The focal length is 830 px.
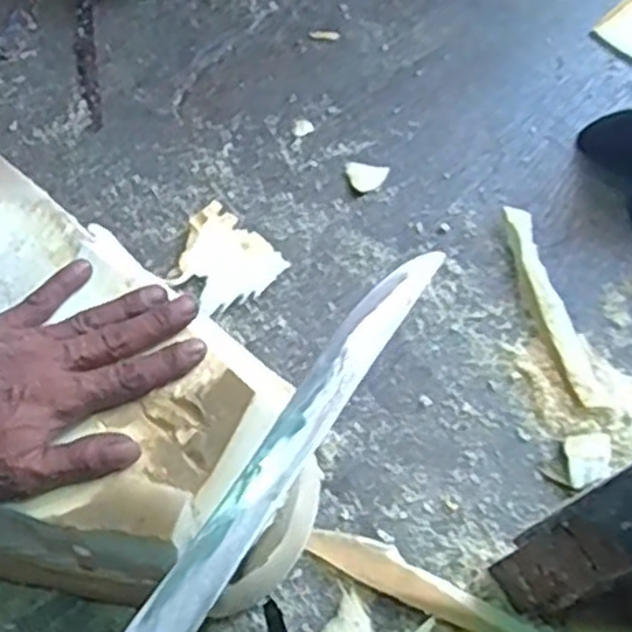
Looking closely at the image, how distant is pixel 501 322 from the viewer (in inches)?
26.59

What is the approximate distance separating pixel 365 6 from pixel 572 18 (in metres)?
0.19

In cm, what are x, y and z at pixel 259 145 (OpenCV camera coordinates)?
(-4.9, -14.3, 71.3)

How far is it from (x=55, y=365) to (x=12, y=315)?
0.168ft

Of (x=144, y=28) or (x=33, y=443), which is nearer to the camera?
(x=33, y=443)

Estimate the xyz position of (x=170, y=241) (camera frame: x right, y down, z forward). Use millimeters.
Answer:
(-117, -59, 660)

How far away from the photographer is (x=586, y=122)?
2.539 ft

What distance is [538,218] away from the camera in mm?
727

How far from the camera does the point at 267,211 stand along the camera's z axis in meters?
0.69

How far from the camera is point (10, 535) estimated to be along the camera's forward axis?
1.508 ft

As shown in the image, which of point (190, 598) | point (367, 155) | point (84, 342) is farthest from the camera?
point (367, 155)

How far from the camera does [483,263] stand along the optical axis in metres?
0.70

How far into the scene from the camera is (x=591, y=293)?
2.302 feet

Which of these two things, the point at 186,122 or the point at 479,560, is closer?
the point at 479,560

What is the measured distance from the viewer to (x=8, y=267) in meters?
0.50

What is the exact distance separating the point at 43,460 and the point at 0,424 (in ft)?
0.10

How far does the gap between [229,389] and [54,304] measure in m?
0.12

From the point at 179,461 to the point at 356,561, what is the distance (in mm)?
187

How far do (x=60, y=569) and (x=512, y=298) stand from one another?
40.8 centimetres

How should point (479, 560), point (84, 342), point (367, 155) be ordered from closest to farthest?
1. point (84, 342)
2. point (479, 560)
3. point (367, 155)

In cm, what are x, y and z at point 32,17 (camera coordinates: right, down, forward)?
(-25.1, -26.3, 73.3)

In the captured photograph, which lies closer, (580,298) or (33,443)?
(33,443)

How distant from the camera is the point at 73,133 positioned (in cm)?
69.1
